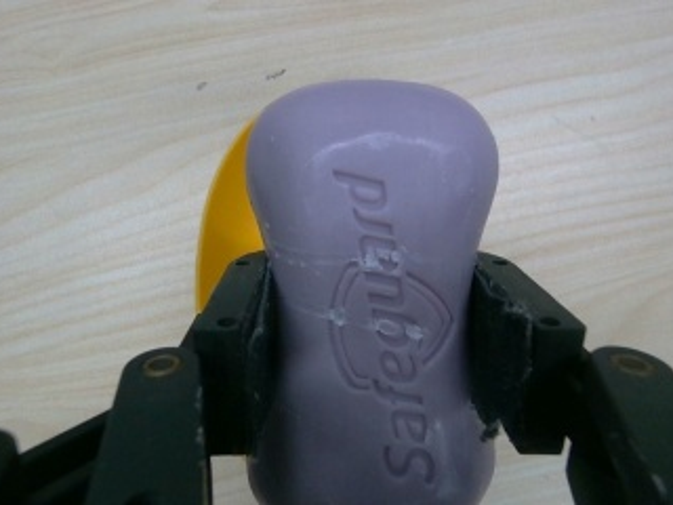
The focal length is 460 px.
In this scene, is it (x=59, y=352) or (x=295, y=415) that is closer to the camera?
(x=295, y=415)

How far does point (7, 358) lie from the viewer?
18.6 cm

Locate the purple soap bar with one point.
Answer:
(373, 261)

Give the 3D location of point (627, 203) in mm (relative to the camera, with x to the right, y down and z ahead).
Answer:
(128, -22, 201)

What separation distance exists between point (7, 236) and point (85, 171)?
0.141 feet

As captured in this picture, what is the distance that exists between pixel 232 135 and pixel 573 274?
0.159 m

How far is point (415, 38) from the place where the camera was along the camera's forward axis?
0.673 feet

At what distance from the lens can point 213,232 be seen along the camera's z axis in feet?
0.428

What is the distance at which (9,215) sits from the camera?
0.192 meters

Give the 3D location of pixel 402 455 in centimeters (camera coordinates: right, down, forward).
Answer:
(1.1, 3.3, 7.5)

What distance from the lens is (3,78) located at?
198mm

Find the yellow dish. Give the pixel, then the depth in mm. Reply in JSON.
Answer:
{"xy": [223, 243], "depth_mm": 131}

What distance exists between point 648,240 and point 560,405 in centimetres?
16.5

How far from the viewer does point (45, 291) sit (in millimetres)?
189

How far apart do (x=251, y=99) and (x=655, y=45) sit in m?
0.186

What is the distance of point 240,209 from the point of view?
132 mm

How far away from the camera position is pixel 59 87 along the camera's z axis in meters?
0.198

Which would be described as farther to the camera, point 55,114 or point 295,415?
point 55,114

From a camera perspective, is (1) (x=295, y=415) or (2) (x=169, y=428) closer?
(2) (x=169, y=428)
